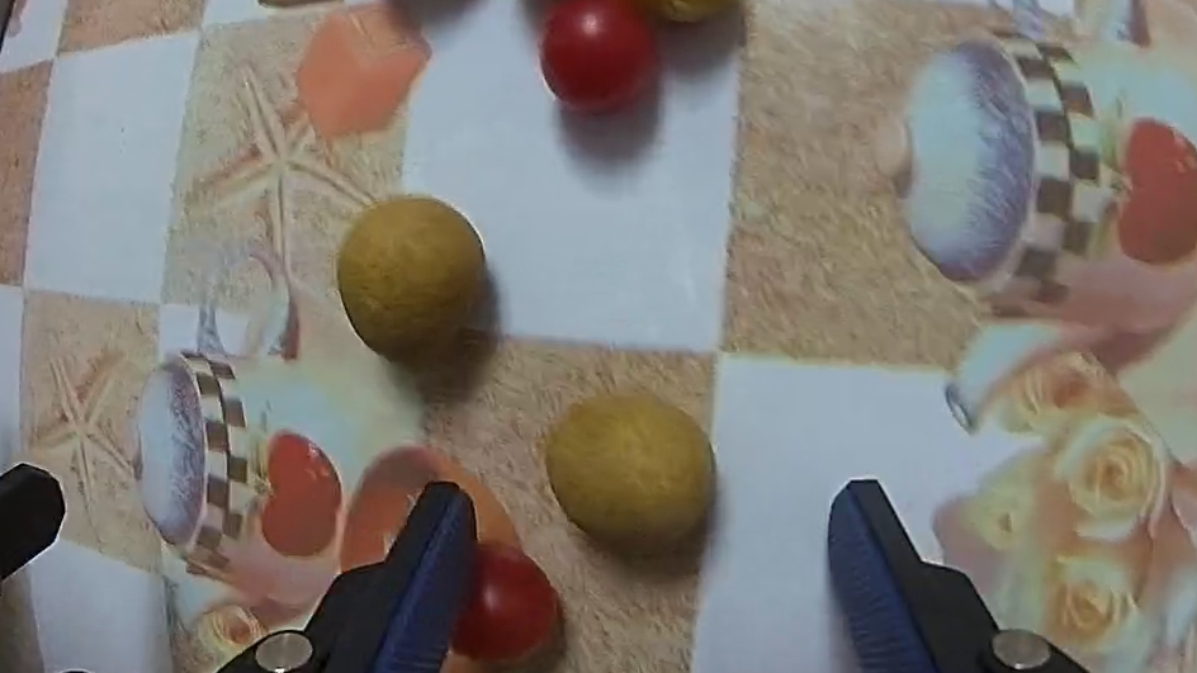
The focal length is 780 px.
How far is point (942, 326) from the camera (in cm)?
12.6
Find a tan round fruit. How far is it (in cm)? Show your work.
Pixel: (629, 465)
Endpoints: (547, 474), (714, 474)
Size in the image = 714 - 547 = 167 px
Real size ~ 2.6 cm
Distance from the camera = focal length * real size / size in the image = 780 * 2.6 / 167 = 12.1 cm
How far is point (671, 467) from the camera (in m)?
0.117
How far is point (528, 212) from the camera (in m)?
0.140
